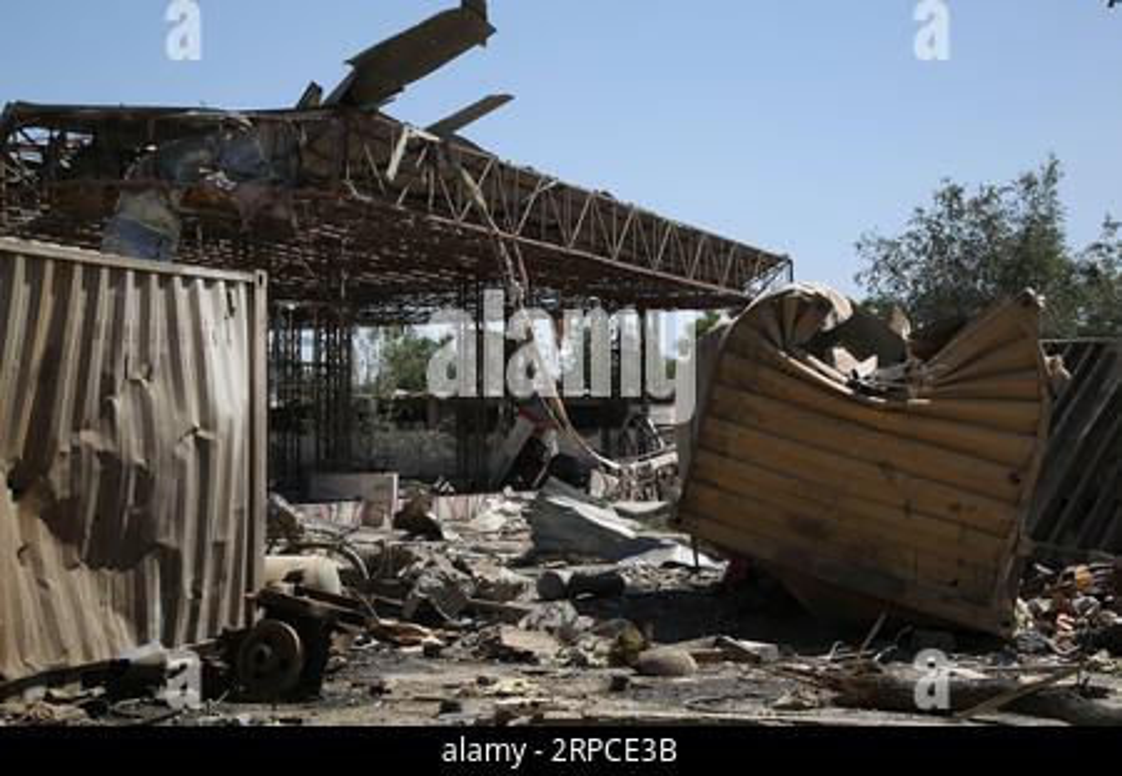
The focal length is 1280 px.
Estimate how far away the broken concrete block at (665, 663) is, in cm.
791.0
